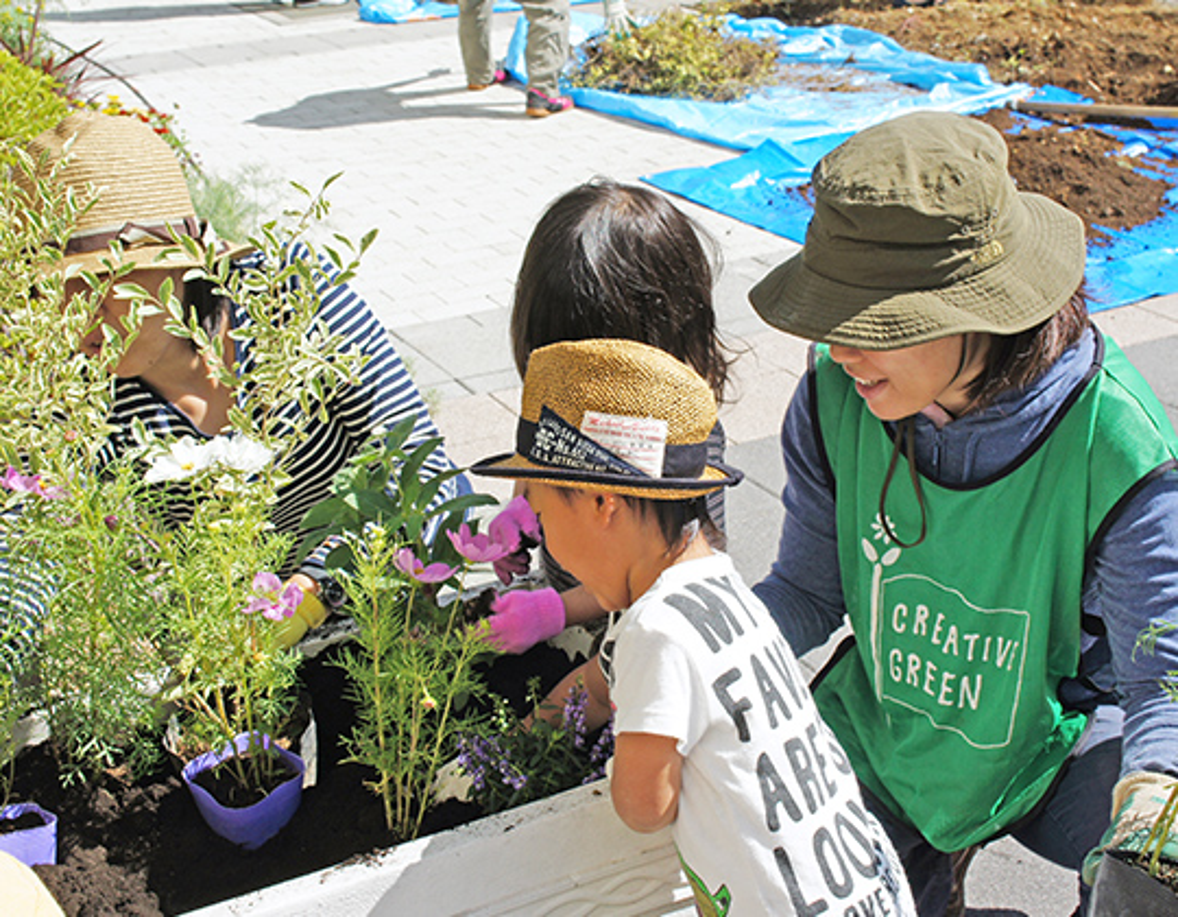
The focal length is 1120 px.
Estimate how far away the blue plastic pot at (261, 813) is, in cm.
144.6
